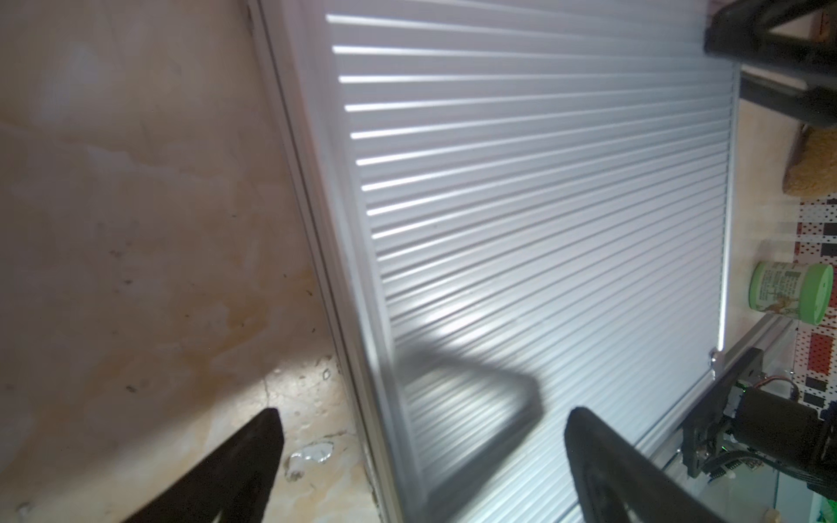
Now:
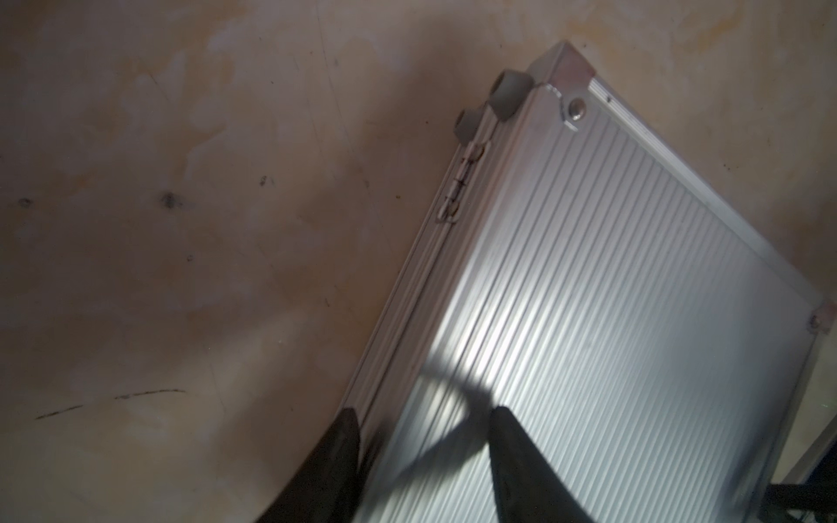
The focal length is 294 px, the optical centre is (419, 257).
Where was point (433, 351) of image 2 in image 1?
moved
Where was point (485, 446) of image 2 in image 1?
moved
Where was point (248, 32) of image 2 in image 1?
out of view
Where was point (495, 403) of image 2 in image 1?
moved
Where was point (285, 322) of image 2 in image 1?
out of view
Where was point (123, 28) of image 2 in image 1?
out of view
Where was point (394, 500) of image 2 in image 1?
out of view
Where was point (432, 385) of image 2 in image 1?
moved
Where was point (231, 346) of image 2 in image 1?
out of view
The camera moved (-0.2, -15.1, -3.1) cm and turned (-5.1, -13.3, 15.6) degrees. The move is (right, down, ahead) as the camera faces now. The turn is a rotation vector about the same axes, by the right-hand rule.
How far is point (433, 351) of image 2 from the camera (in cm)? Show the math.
Same point in image 1: it moved, so can't triangulate
Estimated depth ≈ 8.4 cm
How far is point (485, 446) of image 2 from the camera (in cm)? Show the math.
Same point in image 1: it moved, so can't triangulate
Estimated depth ≈ 9.3 cm
